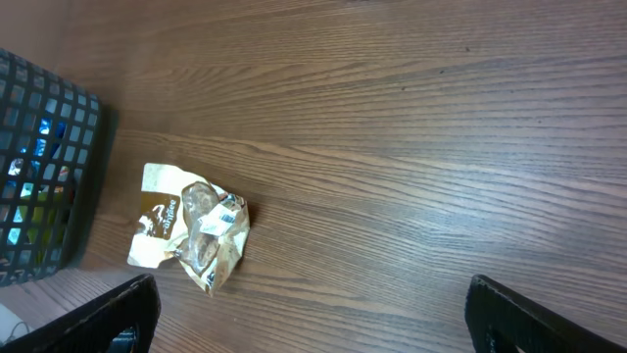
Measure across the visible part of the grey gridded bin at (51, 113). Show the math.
Real size ~ 35.7 cm
Edges: (51, 73), (51, 274)
Size in the image = 274 - 73 = 201 px
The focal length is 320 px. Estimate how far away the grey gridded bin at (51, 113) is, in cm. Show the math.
Distance = focal length * real size / size in the image = 320 * 35.7 / 201 = 56.8 cm
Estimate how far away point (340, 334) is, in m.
0.36
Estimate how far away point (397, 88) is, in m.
0.39
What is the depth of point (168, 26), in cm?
62.3
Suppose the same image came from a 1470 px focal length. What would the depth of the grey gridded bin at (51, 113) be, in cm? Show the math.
Distance = focal length * real size / size in the image = 1470 * 35.7 / 201 = 261.1 cm
